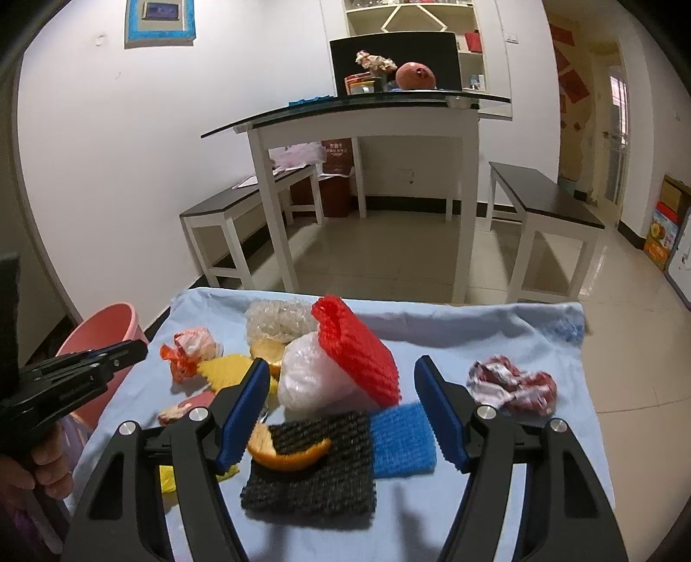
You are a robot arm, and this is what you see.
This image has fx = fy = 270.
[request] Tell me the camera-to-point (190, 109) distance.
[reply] 0.90 metres
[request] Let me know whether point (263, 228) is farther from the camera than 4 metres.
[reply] no
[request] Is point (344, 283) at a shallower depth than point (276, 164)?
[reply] yes
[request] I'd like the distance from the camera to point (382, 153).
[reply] 1.63 metres
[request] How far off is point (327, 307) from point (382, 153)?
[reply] 1.76 metres
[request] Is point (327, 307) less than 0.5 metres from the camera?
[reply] yes
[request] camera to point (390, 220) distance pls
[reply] 1.71 metres
